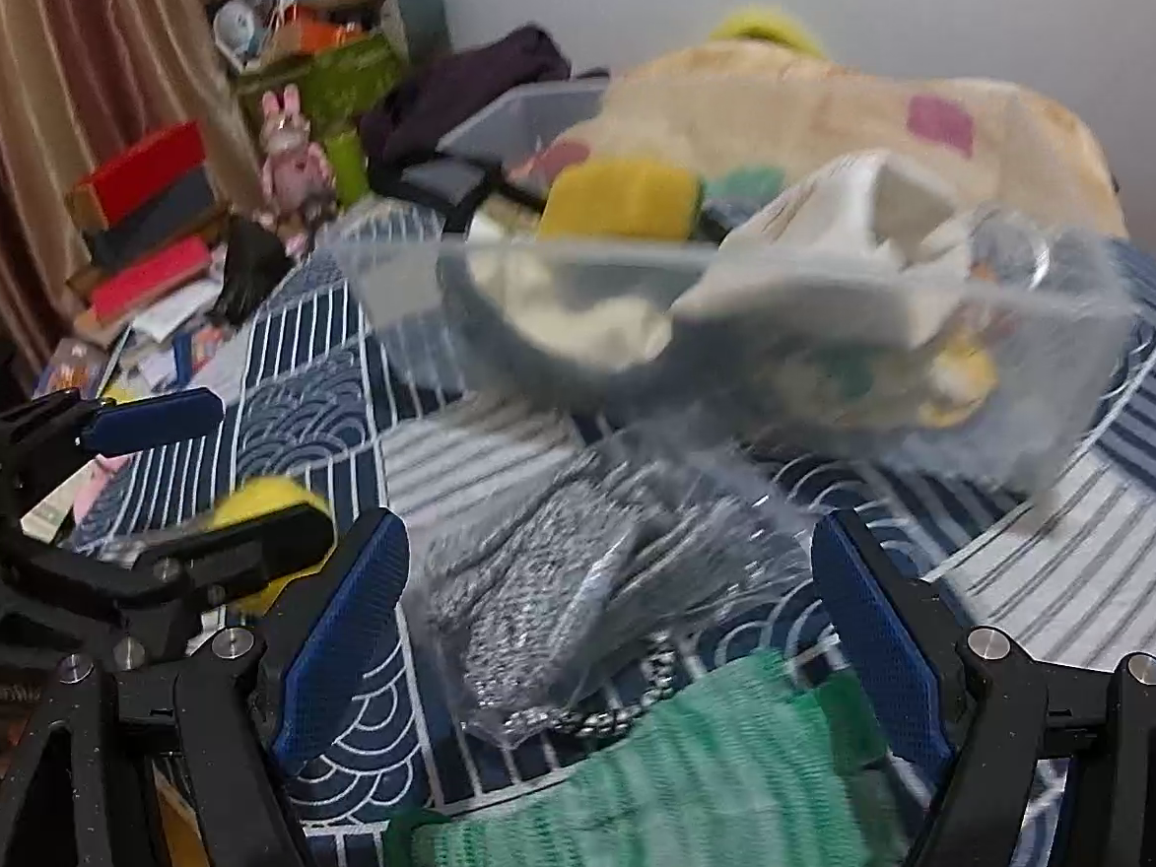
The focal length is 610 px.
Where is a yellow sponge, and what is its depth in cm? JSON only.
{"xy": [637, 198], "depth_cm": 20.1}
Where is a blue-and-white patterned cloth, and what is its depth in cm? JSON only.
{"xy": [1092, 594], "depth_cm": 12.1}
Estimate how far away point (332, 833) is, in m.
0.113
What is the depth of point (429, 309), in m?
0.203
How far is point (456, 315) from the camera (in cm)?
20.0
